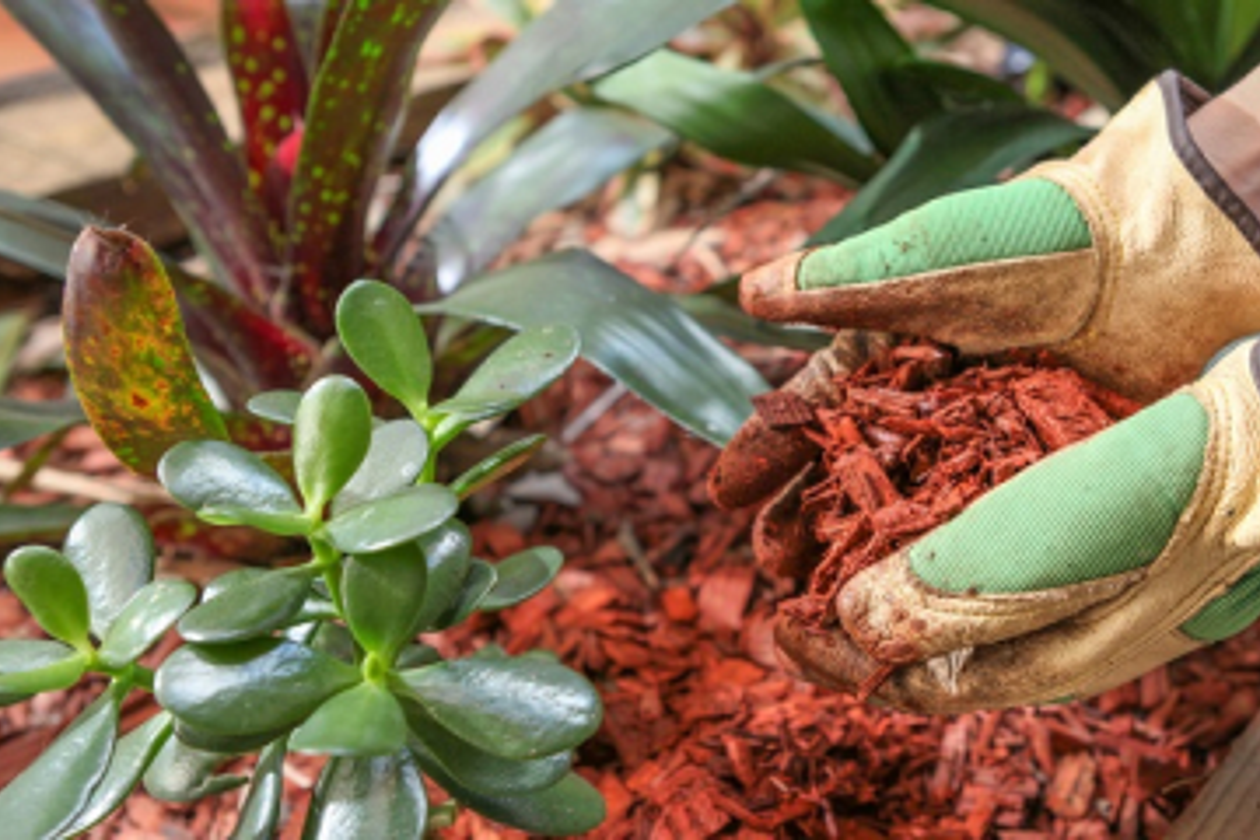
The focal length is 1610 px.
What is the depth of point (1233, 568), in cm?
48.9
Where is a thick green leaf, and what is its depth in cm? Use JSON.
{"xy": [621, 337], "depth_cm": 58.2}
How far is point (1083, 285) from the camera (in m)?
0.553
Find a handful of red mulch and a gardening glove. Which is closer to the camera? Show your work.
Handful of red mulch: pixel (925, 449), depth ≈ 53.3 cm
Gardening glove: pixel (1121, 544), depth ≈ 47.3 cm
Compare the depths: 47.3 < 53.3
Closer to the camera: gardening glove
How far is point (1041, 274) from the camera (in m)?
0.542
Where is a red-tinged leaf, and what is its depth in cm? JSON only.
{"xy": [131, 351], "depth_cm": 49.8}
